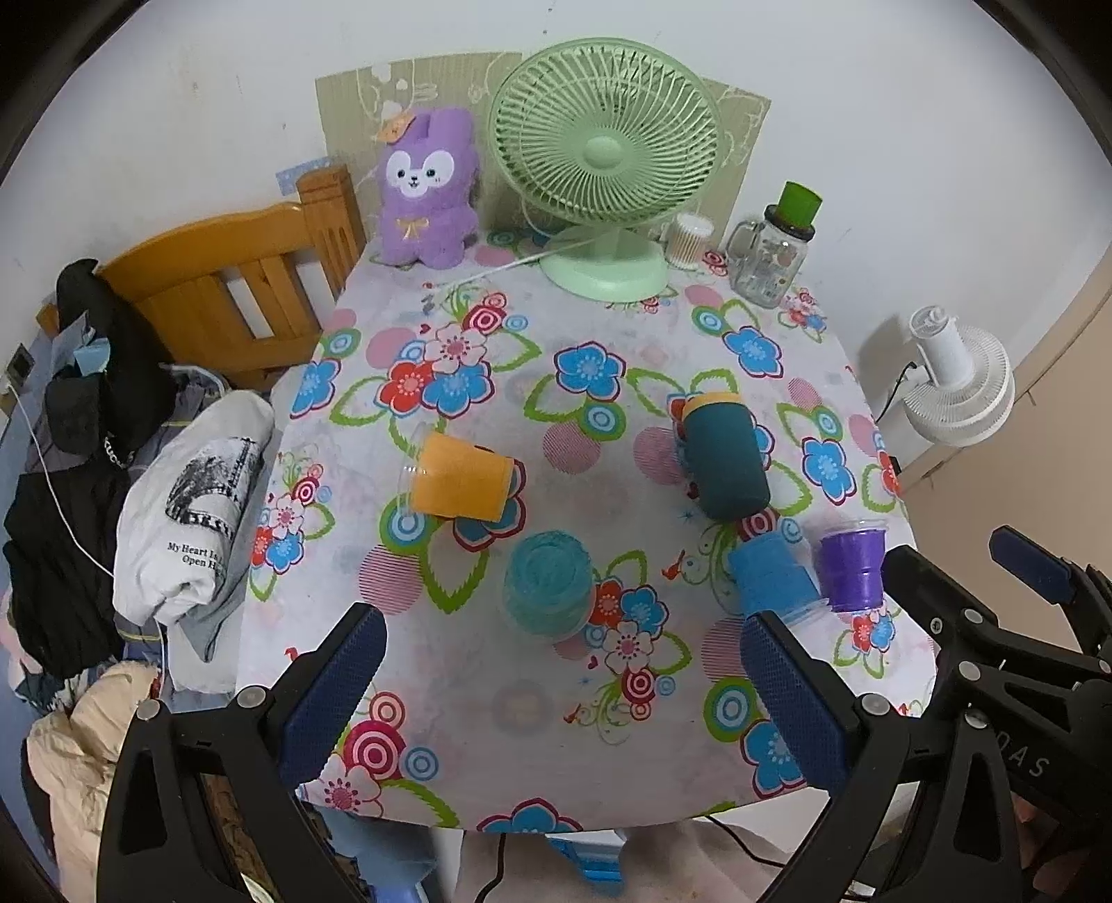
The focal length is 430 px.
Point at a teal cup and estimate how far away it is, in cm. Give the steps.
Pixel: (550, 584)
Edge pixels: (504, 580), (592, 588)
Size in the image = √((592 - 504)² + (588 - 580)²) = 88 px
Real size ≈ 5.5 cm
Distance from the camera = focal length · real size / size in the image = 430 · 5.5 / 88 = 26.9 cm
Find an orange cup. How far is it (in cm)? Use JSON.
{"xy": [463, 476], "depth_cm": 31.2}
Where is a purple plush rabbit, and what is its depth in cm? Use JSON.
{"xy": [424, 195], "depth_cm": 41.6}
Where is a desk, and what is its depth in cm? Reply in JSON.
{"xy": [487, 334], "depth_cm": 45.6}
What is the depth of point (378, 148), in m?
0.410
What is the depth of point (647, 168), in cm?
29.8
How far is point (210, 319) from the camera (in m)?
0.580
